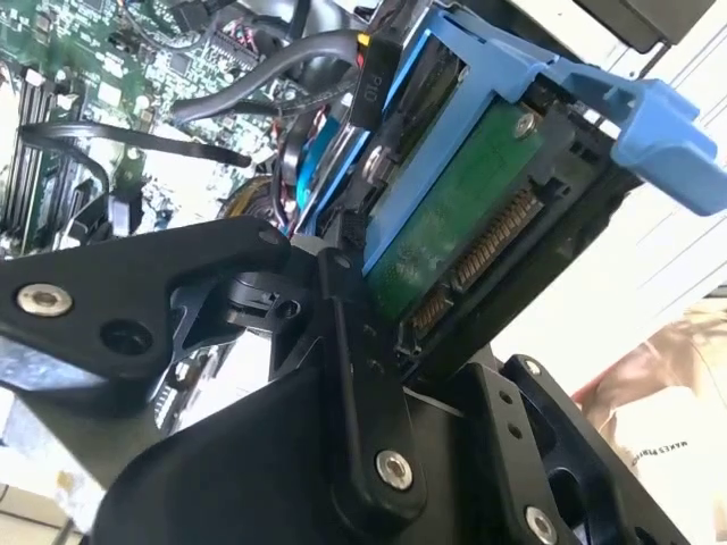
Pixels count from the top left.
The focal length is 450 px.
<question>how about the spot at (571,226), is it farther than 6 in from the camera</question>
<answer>no</answer>
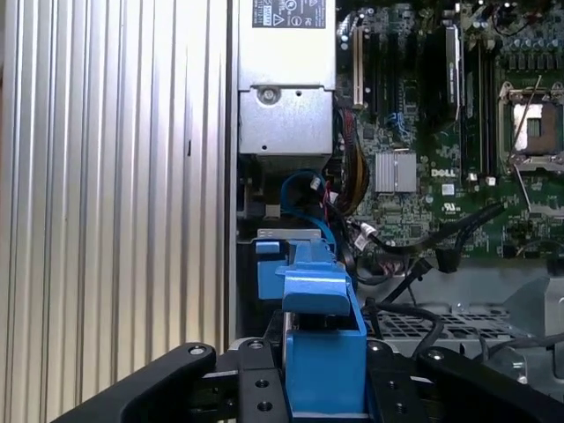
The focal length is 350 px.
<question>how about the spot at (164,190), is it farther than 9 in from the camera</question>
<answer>yes</answer>
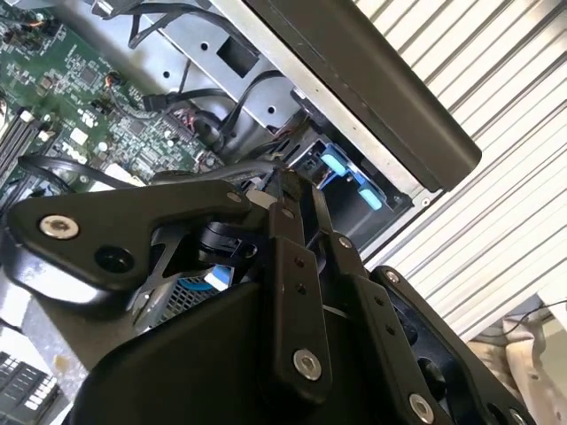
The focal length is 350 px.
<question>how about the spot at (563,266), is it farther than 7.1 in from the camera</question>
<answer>yes</answer>
